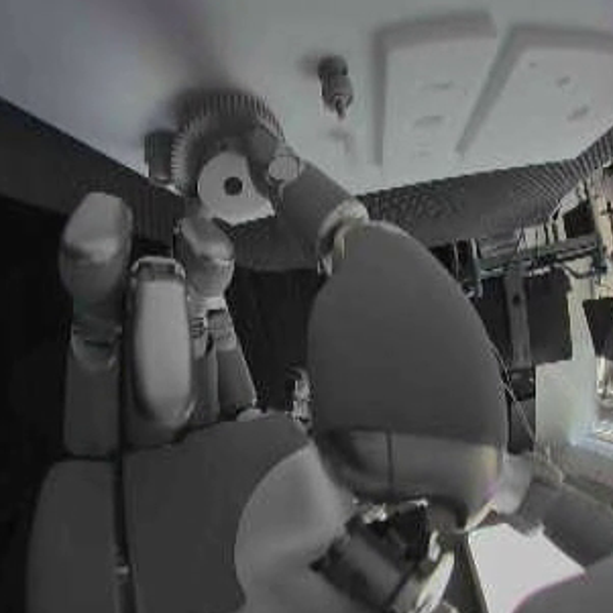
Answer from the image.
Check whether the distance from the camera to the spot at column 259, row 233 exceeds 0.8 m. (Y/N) N
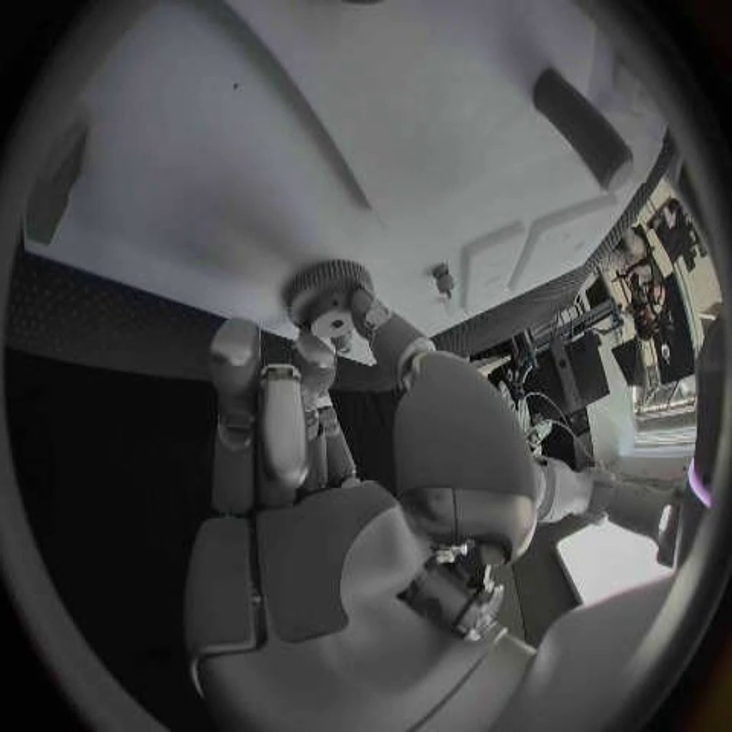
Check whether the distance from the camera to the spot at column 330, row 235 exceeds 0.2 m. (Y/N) N
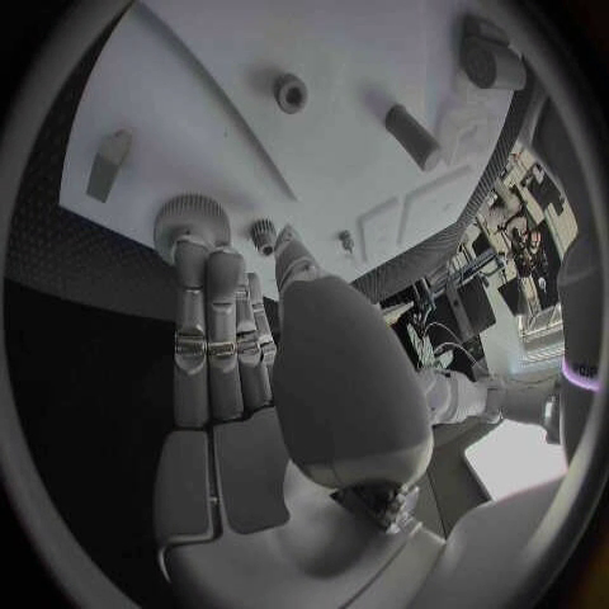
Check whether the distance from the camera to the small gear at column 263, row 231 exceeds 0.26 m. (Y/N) N
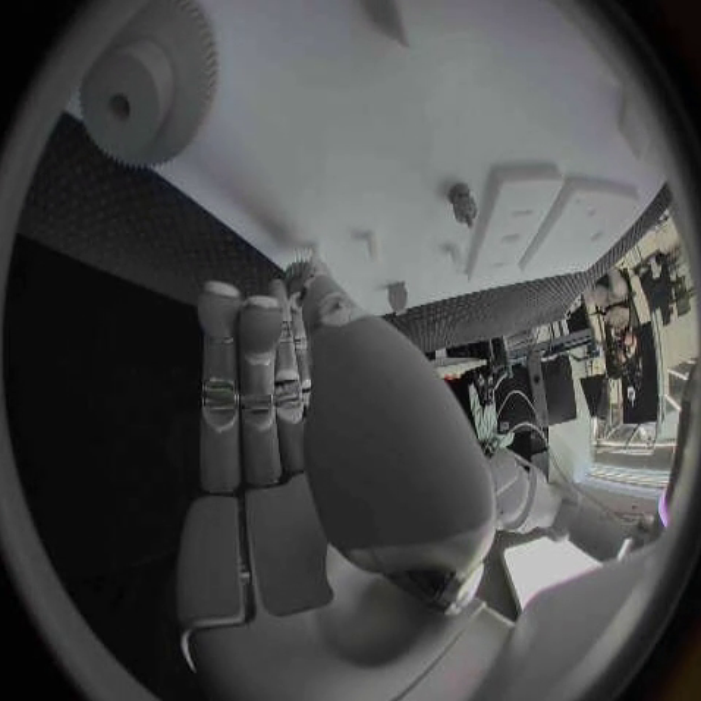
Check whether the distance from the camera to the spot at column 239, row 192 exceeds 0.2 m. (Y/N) N
